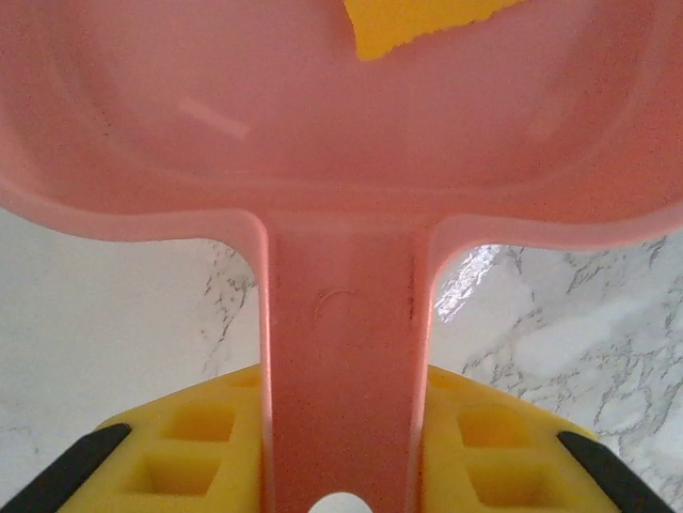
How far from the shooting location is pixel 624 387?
0.139 meters

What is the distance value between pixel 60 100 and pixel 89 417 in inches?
4.02

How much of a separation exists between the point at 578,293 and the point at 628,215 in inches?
2.79

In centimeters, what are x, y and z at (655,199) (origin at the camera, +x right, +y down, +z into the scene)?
(4.8, -0.8, 6.2)

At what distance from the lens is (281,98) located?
9.3 cm

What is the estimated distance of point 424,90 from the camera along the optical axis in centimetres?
9.3

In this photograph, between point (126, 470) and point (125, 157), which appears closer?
point (126, 470)

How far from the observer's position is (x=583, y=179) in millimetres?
84

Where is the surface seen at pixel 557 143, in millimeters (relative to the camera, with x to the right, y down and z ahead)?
(49, -25, 93)

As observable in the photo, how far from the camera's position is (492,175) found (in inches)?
3.77

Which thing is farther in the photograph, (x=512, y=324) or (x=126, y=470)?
(x=512, y=324)

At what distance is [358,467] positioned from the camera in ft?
0.204

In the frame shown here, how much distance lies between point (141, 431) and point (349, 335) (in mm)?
33

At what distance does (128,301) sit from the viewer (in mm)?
119

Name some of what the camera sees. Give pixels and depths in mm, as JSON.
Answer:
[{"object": "worktop", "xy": [107, 310], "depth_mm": 120}, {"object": "pink dustpan", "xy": [342, 128], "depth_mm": 94}]

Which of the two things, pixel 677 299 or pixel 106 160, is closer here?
pixel 106 160

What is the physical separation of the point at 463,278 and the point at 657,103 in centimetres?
6.0

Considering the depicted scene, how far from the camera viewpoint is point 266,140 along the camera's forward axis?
95 millimetres
